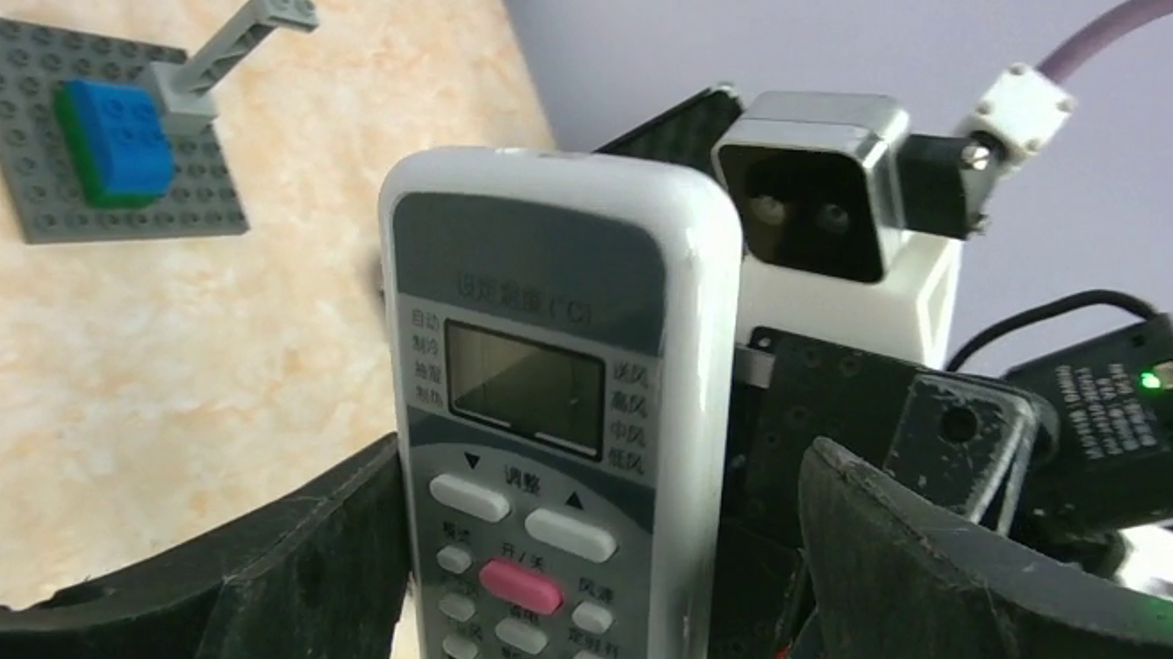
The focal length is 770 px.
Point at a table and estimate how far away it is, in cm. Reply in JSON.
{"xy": [104, 393], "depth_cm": 40.9}
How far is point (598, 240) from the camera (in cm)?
10.1
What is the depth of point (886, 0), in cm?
74.2
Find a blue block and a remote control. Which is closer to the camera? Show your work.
Blue block: pixel (95, 127), depth: about 40.6 cm
Remote control: pixel (559, 447), depth: about 11.5 cm
Compare the depths: 11.5 < 40.6
Answer: remote control
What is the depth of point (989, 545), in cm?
9.7
